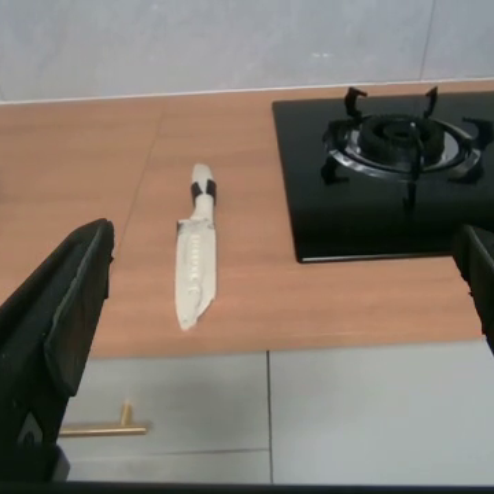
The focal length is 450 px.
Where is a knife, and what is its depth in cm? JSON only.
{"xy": [194, 253], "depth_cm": 46.4}
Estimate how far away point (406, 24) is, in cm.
80.9
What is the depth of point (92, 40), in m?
0.80
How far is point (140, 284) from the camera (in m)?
0.45
